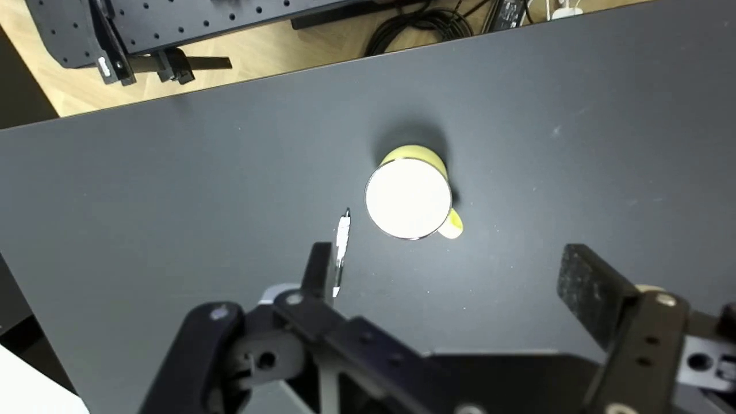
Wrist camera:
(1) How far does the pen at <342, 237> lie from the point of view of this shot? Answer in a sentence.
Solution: The camera is 58.3 cm from the pen at <342, 237>.
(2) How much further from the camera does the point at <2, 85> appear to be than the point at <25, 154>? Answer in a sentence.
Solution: I'd say 72.1 cm.
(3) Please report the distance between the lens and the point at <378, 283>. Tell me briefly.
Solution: Looks like 60.6 cm.
